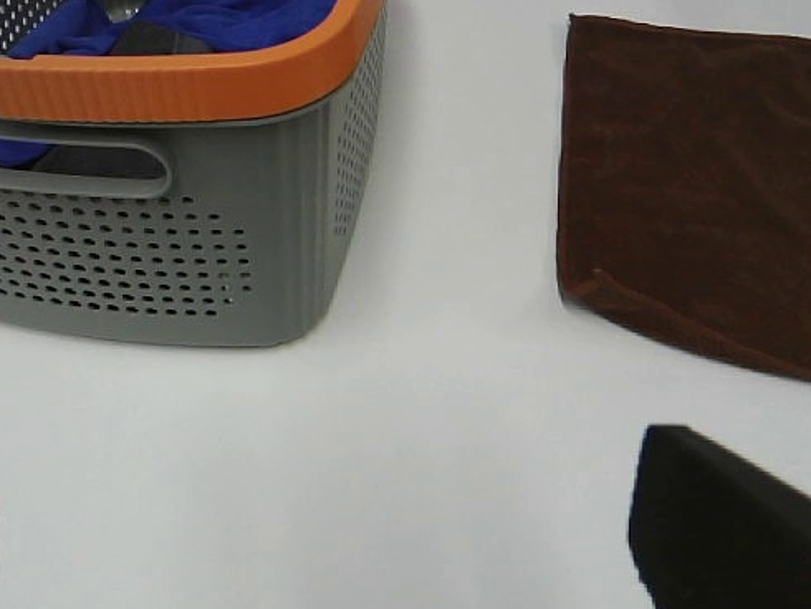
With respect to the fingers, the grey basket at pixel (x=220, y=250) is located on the left.
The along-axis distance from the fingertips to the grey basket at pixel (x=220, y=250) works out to 260 millimetres.
